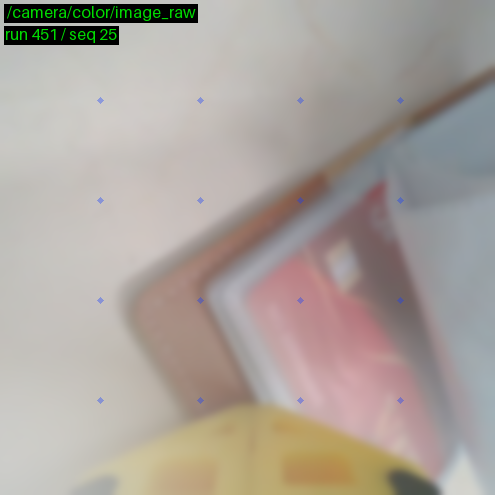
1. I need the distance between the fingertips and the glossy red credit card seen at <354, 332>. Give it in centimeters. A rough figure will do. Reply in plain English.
Distance from the fingertips to the glossy red credit card seen at <354, 332>: 3 centimetres.
